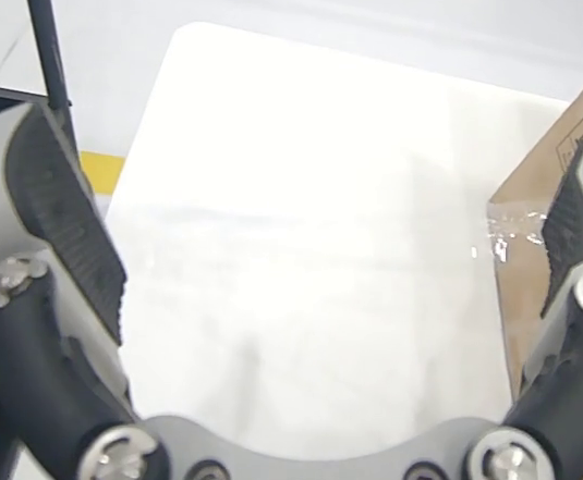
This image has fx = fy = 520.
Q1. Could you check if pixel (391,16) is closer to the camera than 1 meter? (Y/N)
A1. N

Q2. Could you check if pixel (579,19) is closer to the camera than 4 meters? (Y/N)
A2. Y

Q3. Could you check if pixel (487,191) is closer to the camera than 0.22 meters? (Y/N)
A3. N

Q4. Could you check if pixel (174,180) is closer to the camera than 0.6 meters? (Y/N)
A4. Y

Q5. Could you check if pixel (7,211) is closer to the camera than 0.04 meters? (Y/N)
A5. N

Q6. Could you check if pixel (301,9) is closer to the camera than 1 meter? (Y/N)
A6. N

